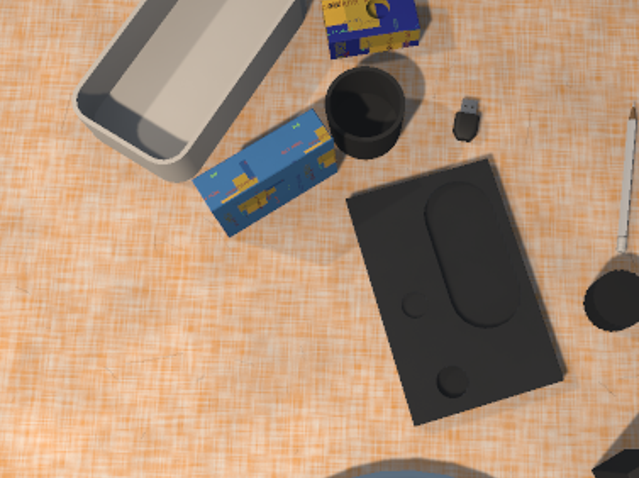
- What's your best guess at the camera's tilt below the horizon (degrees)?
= 76
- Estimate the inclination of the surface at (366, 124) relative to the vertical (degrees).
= 90
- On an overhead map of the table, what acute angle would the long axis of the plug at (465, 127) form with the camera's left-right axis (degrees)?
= 79
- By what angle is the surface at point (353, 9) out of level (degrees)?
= 0
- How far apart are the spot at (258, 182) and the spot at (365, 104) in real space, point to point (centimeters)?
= 12.7
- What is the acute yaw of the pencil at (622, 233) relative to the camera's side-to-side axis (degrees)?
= 81
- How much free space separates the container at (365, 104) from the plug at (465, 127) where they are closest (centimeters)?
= 3.9
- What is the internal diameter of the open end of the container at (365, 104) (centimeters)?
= 5.1
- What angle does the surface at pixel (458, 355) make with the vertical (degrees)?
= 90
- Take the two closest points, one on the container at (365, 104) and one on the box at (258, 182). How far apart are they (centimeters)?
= 0.9
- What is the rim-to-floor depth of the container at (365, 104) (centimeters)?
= 3.7
